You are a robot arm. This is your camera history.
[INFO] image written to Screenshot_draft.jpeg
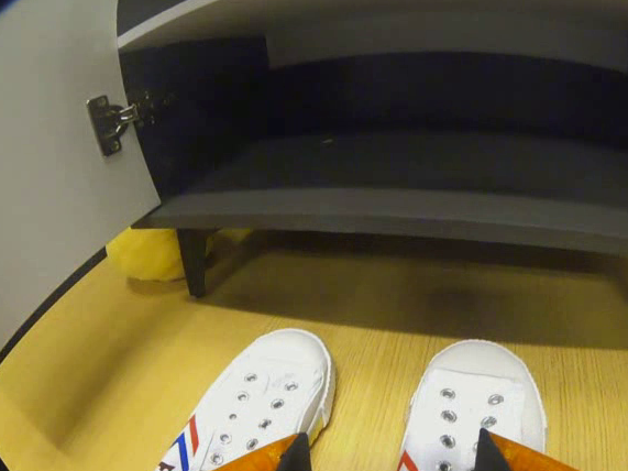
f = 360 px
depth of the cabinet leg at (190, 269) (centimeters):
33.2
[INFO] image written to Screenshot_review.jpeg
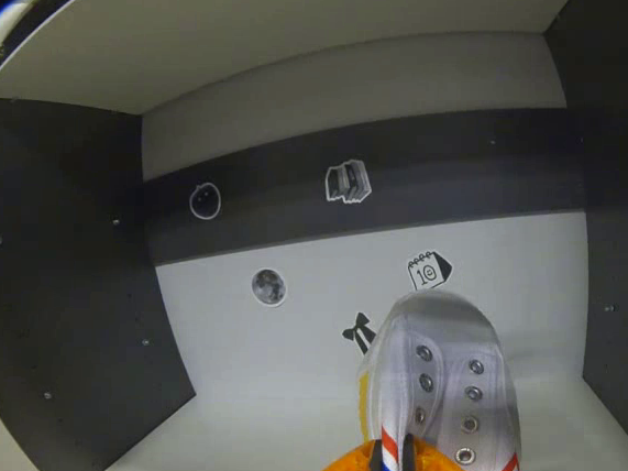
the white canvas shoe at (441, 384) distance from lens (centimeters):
13.2
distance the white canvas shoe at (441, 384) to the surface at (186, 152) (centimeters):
37.1
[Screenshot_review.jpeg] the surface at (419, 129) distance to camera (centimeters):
30.2
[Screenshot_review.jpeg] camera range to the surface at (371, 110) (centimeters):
31.4
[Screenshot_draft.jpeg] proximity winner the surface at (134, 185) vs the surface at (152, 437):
surface at (152, 437)
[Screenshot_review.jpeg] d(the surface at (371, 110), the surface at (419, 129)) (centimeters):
5.0
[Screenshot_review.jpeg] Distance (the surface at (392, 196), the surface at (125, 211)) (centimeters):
30.6
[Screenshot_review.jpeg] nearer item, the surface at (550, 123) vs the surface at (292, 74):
surface at (550, 123)
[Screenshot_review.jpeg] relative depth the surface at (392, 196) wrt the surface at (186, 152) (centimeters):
-6.6
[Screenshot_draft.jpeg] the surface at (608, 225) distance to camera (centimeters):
15.3
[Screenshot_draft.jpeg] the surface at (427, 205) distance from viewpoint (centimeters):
20.0
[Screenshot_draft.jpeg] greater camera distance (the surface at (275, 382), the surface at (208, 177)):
surface at (208, 177)
